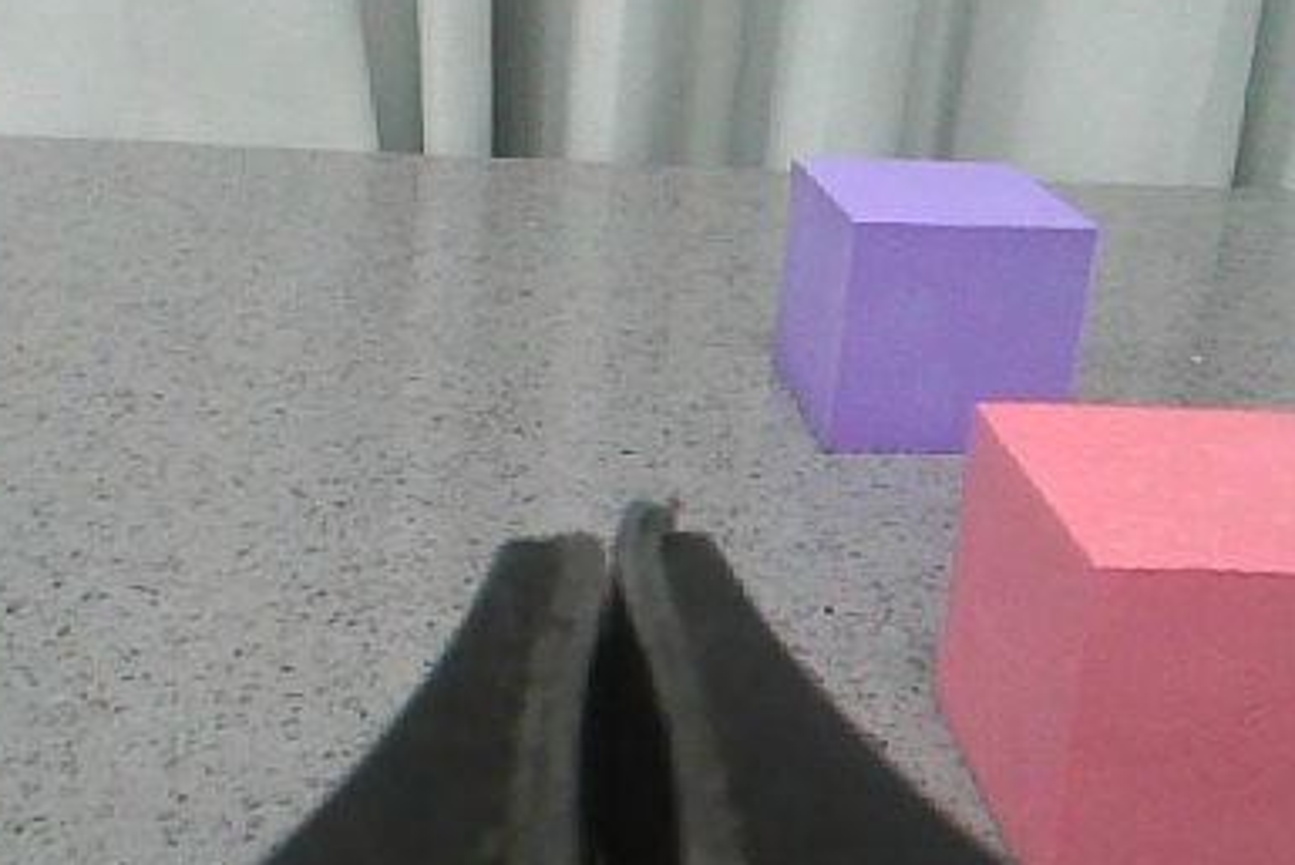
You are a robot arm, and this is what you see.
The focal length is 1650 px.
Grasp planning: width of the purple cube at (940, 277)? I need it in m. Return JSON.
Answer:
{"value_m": 0.078}
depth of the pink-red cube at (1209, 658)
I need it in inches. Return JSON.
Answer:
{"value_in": 9.4}
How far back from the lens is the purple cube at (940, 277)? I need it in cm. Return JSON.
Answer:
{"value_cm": 39.1}
